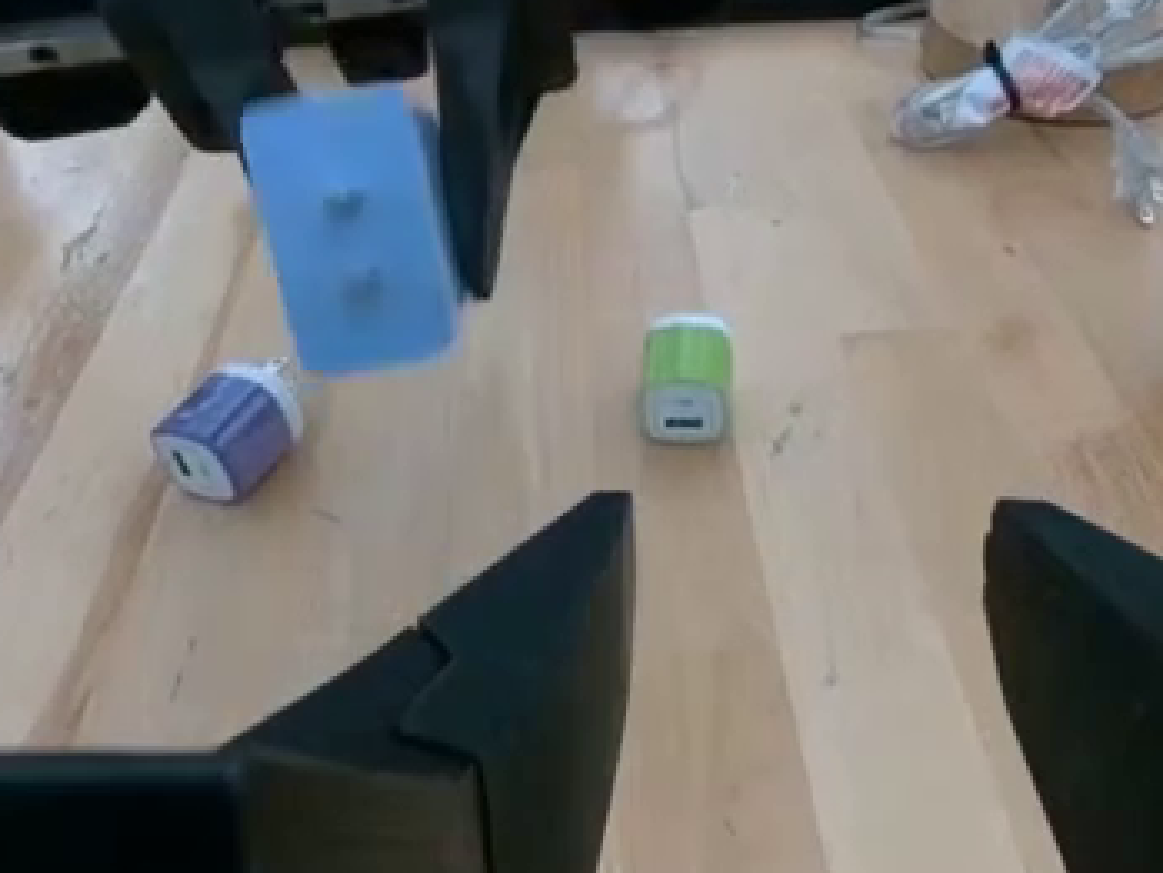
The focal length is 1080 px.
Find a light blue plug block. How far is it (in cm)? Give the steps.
Location: (338, 144)
Opposite edges: (332, 93), (373, 367)
Size in the image = √((373 − 332)² + (367 − 93)²) = 277 px
Actual size ≈ 4.5 cm
Distance from the camera = focal length × actual size / size in the image = 1080 × 4.5 / 277 = 17.5 cm
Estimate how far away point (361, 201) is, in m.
0.177
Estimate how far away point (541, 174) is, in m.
0.519
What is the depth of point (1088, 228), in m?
0.479
